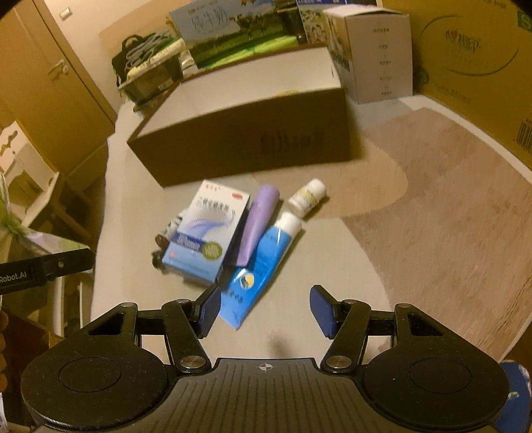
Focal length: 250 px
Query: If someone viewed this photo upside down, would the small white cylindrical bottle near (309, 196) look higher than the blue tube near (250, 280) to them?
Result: No.
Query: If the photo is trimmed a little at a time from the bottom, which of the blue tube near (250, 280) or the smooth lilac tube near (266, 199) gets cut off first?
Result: The blue tube.
